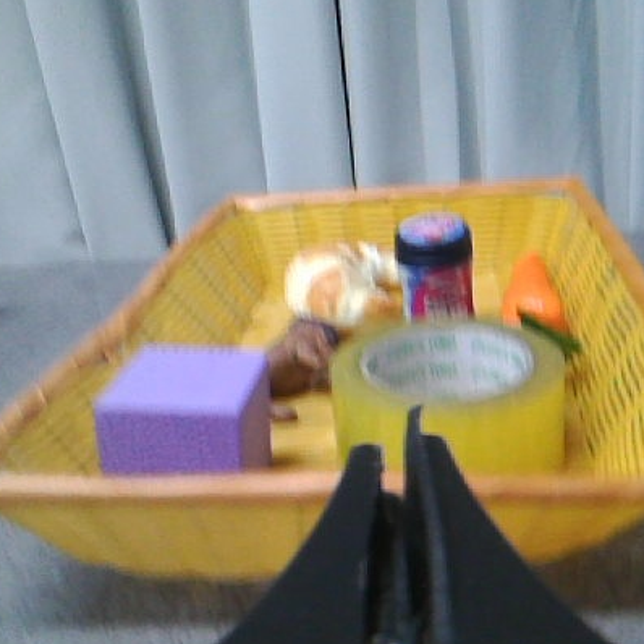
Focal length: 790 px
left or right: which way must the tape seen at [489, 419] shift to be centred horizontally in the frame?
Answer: left
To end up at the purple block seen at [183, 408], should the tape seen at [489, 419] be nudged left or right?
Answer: left
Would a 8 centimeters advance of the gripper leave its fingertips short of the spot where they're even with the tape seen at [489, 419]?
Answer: yes
